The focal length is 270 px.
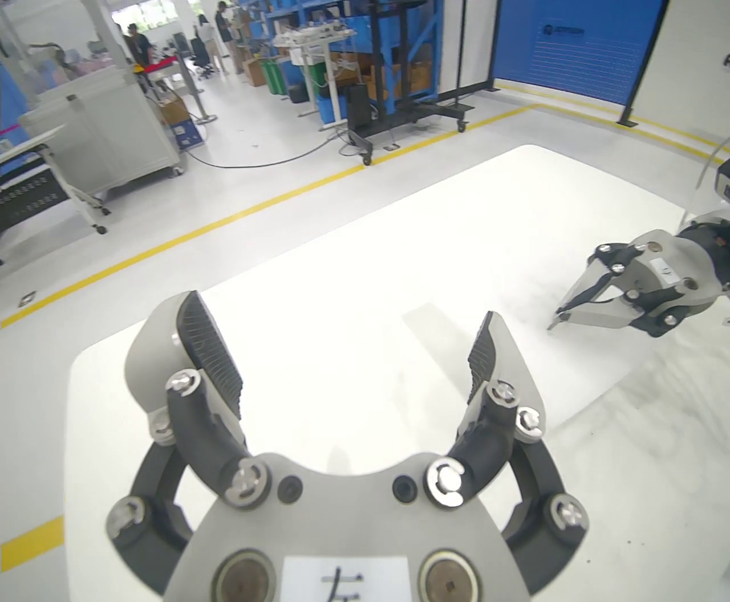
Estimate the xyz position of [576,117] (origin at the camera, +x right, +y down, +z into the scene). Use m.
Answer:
(1.967, -1.636, 2.272)

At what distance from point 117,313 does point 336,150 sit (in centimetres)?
217.9

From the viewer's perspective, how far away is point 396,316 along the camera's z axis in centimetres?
36.4

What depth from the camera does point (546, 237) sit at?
420mm

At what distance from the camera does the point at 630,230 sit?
1.351 feet

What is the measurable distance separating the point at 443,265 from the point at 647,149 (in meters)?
2.70

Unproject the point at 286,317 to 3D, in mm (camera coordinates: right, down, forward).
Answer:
(-98, 23, 387)

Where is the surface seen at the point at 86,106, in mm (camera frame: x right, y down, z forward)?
(-2328, -1679, 2115)

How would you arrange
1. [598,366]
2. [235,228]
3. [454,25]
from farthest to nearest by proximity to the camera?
[454,25] → [235,228] → [598,366]

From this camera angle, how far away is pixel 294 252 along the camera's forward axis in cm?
47.4

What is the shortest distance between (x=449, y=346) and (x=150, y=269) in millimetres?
2034

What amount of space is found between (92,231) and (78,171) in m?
0.76

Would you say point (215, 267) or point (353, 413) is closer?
point (353, 413)

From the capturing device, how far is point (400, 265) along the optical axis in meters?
0.42

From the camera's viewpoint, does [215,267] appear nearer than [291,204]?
Yes

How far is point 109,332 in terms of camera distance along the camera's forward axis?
4.624ft

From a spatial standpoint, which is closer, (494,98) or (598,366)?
(598,366)

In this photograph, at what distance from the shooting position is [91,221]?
6.822ft

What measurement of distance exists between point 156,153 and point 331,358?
3.39 meters

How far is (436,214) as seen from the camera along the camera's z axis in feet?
1.60

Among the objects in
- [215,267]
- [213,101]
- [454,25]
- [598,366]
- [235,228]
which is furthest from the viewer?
[213,101]

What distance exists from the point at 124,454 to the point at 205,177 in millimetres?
2928

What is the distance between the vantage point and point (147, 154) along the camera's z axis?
2.58m
